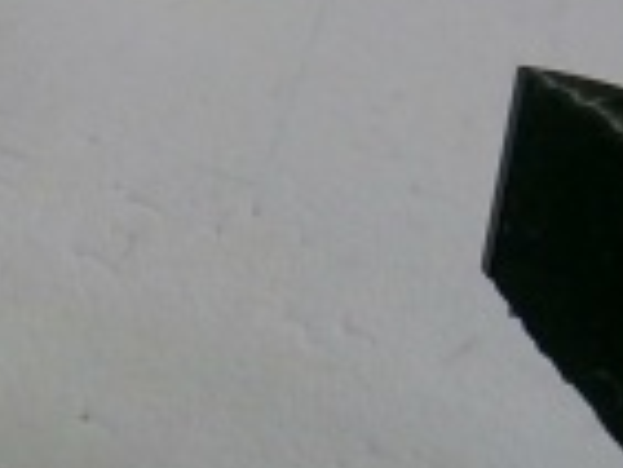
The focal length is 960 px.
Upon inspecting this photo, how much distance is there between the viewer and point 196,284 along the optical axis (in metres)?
0.202

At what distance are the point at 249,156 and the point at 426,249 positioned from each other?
1.75 inches

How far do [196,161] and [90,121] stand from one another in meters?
0.028

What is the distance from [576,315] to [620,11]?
0.213 metres

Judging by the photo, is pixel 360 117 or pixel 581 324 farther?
pixel 360 117

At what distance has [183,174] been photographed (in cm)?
22.1

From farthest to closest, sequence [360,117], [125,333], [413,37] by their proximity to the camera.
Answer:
[413,37] > [360,117] > [125,333]

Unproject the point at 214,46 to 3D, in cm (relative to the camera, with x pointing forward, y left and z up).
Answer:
(25.3, 2.6, 4.9)

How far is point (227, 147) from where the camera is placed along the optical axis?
230 millimetres

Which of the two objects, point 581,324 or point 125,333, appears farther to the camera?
point 125,333

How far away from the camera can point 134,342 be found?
189 millimetres

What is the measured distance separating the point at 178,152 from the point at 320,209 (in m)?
0.035

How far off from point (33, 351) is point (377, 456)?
0.067 metres

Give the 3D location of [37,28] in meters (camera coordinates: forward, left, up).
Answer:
(0.244, 0.071, 0.054)

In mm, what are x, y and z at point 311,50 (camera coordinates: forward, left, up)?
(260, 1, 49)

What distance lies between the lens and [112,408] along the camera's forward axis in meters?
0.179

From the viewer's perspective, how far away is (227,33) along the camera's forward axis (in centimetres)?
25.8

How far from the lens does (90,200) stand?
0.210m

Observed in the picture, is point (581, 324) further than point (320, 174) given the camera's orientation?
No

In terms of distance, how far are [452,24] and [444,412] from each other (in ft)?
0.408

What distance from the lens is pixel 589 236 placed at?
0.339 feet

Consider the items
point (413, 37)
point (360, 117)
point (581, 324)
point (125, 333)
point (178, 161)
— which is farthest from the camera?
point (413, 37)

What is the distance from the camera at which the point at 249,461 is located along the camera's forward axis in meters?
0.179
